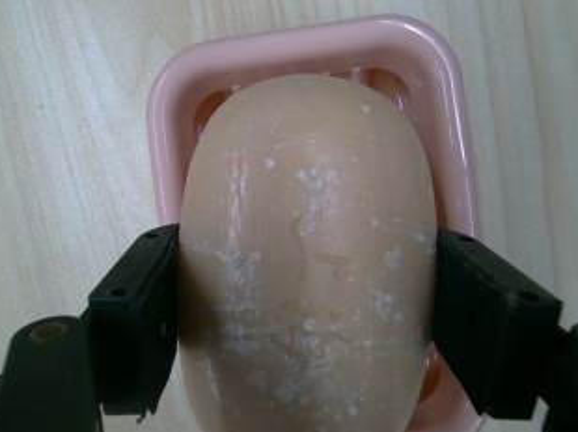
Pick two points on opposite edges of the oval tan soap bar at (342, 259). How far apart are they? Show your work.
Real span ≈ 5.1 cm
Endpoints: (179, 259), (433, 259)
Span in pixels = 433 - 179 = 254 px
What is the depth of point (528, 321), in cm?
6.4
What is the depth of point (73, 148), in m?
0.144
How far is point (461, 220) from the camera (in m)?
0.108
